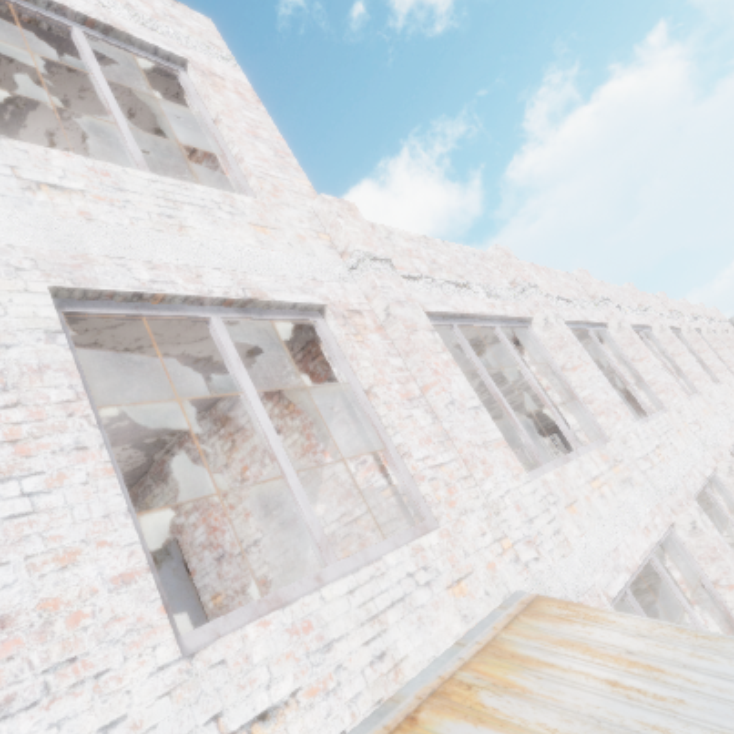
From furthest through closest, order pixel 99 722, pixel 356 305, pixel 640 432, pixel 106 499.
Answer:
pixel 640 432
pixel 356 305
pixel 106 499
pixel 99 722

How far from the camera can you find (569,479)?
6855mm

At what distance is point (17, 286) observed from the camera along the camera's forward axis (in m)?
3.14

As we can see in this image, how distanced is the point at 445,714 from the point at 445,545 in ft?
4.75

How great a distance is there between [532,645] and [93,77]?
5.90 metres

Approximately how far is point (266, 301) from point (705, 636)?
3883mm

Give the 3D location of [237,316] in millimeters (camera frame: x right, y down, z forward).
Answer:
(-1048, -408, 4572)

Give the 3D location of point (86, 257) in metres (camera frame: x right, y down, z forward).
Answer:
(-1.84, -0.71, 3.64)

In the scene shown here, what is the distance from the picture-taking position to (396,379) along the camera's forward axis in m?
5.48

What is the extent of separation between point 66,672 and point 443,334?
292 inches

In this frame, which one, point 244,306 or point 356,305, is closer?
point 244,306

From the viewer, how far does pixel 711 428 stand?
1392 centimetres

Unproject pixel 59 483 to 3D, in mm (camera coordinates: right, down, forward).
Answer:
(-1488, 561, 2684)

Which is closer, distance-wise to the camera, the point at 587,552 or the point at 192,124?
the point at 587,552

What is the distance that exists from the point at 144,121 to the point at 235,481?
4.69 metres

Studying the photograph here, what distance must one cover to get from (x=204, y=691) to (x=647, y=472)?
7.77 m

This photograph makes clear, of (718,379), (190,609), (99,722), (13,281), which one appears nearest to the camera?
(99,722)

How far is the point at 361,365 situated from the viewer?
17.1ft

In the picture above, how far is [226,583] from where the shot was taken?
7011 mm

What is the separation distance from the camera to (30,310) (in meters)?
3.11

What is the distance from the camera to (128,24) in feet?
19.5

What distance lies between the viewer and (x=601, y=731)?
305 centimetres

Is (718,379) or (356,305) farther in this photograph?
(718,379)
